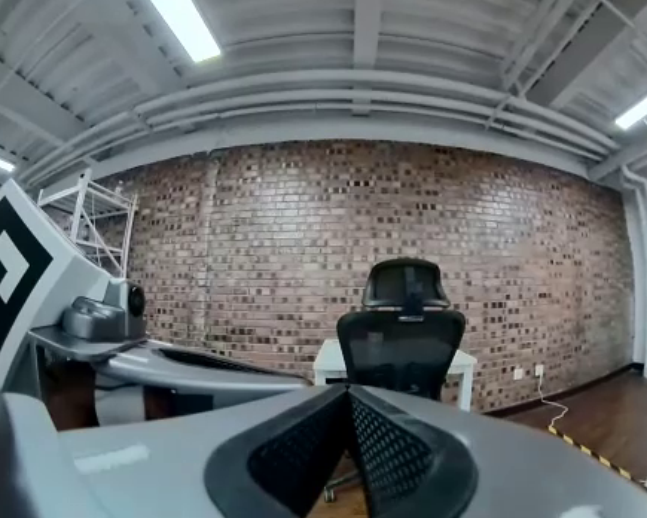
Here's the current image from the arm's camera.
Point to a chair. [403, 337]
